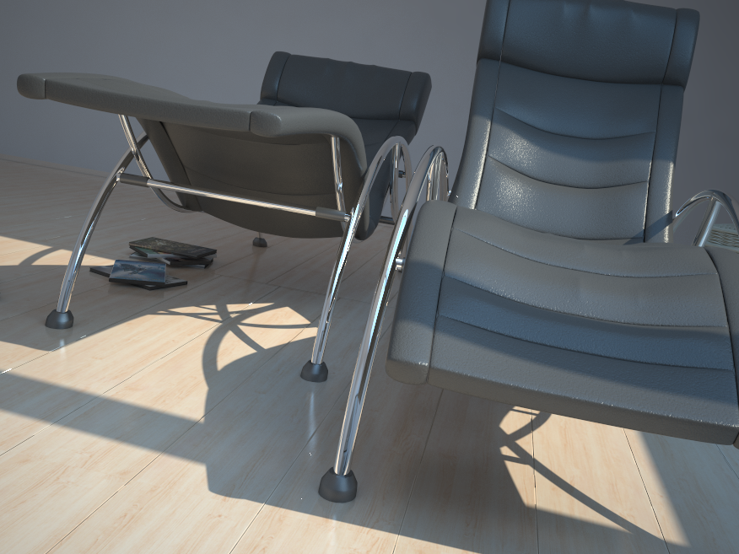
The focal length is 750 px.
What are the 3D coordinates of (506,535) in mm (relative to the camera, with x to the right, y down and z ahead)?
(254, 479, 1375)

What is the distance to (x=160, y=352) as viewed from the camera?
208 centimetres

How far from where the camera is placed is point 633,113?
97.5 inches

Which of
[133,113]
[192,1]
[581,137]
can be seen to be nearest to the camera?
[133,113]

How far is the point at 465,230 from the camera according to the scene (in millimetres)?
1548

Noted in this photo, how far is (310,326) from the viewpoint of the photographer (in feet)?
8.31

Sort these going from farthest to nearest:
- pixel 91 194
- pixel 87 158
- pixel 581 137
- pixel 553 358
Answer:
pixel 87 158 > pixel 91 194 > pixel 581 137 > pixel 553 358

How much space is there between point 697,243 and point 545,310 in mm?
915

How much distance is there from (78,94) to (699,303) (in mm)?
1366

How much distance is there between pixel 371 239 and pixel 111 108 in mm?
3001

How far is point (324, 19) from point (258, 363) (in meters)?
3.60

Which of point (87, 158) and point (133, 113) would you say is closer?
point (133, 113)

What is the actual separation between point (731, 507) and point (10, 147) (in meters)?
5.58

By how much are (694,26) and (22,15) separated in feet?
15.8

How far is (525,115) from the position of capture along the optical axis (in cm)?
251

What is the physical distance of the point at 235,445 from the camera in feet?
5.19

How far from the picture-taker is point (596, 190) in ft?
7.79

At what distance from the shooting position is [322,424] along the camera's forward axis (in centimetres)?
175

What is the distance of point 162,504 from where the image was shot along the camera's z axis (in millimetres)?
1318

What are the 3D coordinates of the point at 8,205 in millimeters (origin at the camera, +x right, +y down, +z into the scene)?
(-1858, -369, 3918)

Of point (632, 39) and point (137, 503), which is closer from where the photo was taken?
point (137, 503)

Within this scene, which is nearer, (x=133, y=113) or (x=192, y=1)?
(x=133, y=113)

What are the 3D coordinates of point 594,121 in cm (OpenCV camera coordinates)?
(76, -52, 249)
